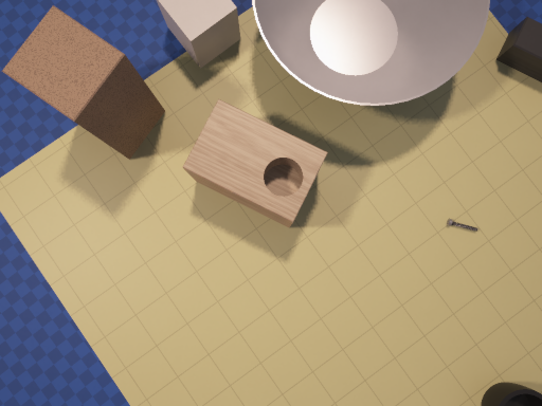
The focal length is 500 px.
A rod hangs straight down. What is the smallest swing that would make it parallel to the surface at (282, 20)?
Approximately 34 degrees.
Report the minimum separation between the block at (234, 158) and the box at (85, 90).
Approximately 48 millimetres.
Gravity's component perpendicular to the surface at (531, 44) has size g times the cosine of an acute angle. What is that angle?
Approximately 0 degrees.
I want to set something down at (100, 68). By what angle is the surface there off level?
Approximately 0 degrees.
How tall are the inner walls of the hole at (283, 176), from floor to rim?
Approximately 26 millimetres.
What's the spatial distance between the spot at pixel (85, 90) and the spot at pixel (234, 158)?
Approximately 100 millimetres.
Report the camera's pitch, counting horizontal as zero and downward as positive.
Approximately 84 degrees.
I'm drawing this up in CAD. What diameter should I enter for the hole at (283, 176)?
Approximately 26 millimetres.
